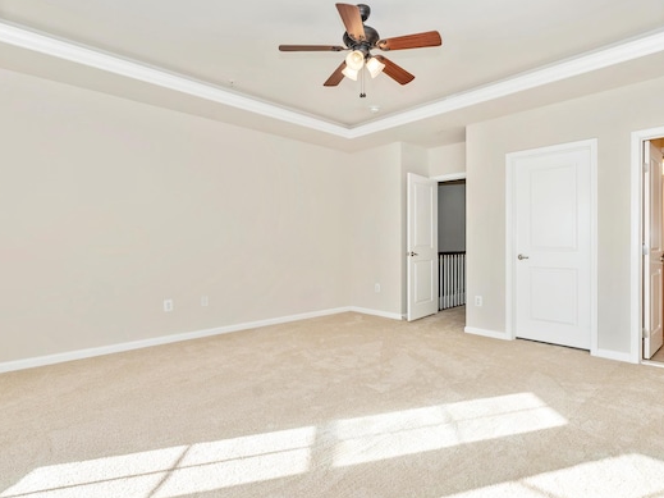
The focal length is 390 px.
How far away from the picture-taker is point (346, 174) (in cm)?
631

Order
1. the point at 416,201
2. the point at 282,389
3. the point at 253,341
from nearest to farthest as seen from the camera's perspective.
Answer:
the point at 282,389 < the point at 253,341 < the point at 416,201

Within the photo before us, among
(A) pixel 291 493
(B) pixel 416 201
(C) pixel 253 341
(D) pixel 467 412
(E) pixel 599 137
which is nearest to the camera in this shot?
(A) pixel 291 493

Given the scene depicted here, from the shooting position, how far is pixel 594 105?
3.69 metres

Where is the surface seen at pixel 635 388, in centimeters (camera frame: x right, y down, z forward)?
(231, 106, 284)

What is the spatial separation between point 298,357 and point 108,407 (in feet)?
5.27

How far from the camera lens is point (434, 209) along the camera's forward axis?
232 inches

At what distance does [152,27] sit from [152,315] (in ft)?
9.44

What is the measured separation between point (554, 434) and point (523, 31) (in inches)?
112

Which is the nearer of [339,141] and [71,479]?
[71,479]

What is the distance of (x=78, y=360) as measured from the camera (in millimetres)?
3915

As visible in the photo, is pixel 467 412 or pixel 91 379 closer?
pixel 467 412

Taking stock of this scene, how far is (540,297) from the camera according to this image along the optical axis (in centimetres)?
420

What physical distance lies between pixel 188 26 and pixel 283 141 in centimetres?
258

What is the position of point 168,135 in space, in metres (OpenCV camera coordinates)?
(-1.84, -1.29, 4.51)

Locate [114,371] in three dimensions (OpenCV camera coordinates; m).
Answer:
(-1.90, 1.08, 3.56)

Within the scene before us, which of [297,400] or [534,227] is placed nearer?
[297,400]

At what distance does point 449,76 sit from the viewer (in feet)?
12.2

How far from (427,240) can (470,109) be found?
2.11 m

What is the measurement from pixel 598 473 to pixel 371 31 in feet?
9.63

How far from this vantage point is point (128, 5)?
9.04 feet

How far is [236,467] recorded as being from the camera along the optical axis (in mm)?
2015

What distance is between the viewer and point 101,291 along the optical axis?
4.12 meters
